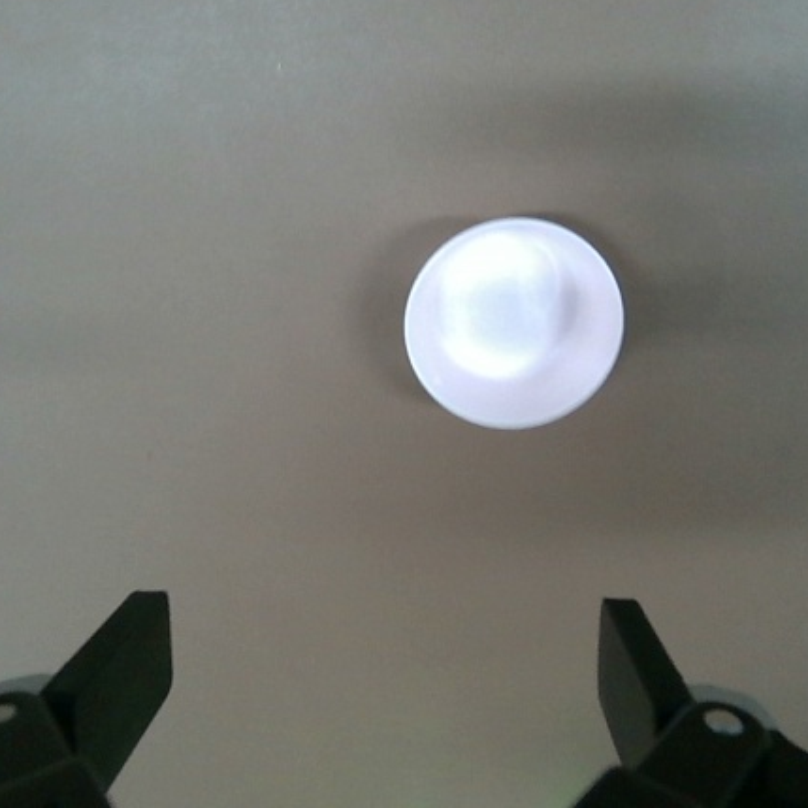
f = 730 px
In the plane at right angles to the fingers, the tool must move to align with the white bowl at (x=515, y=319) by 6 cm to the right and 6 cm up.
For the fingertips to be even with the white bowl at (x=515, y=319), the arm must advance 27 cm.
